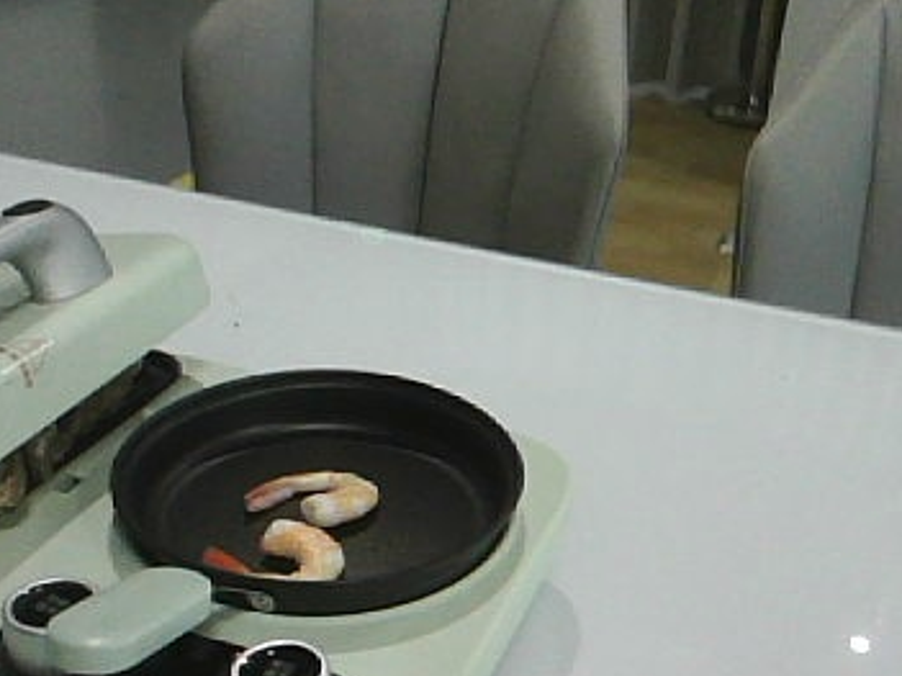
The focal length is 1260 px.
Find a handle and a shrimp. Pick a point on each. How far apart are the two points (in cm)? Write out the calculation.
Handle: pixel (34, 235), depth ≈ 49.0 cm
Shrimp: pixel (337, 497), depth ≈ 51.6 cm
Gap in the image plane ≈ 15.1 cm
Depth gap = 51.6 - 49.0 = 2.6 cm
Distance = √(gap in the image plane² + depth gap²) = √(15.1² + 2.6²) = 15.3 cm
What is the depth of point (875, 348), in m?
0.837
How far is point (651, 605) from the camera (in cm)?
58.3
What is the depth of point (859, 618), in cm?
58.9
